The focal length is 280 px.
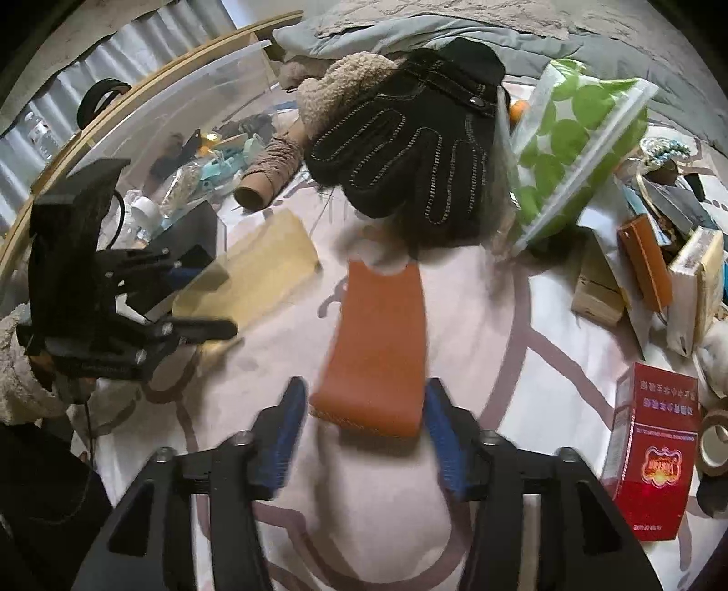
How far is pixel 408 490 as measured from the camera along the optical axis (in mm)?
110

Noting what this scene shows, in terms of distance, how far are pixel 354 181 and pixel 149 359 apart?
15.3 cm

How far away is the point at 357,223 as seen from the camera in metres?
0.216

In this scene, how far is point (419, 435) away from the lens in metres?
0.122

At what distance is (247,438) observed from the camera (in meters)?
0.073

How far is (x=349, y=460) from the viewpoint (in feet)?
0.408

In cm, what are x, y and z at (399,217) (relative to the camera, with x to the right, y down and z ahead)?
(2.4, -7.2, 20.1)

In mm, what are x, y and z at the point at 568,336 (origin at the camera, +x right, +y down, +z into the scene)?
(108, 13, 122)

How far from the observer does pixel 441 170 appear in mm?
163

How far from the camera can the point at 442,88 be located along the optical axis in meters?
0.174

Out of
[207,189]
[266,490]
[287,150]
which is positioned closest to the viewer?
[266,490]

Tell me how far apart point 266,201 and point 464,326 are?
0.251 metres

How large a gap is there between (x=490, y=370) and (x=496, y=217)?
82mm

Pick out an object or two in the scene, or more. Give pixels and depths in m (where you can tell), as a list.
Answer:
- clear storage bin [150, 137]
- red box [651, 450]
- orange leather sleeve [380, 346]: 0.122 m
- tray [204, 106]: 0.258 m

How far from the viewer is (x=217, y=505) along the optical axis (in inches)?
1.91

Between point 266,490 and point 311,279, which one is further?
point 311,279

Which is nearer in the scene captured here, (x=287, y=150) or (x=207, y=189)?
(x=287, y=150)

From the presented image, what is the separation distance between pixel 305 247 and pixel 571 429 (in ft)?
0.632
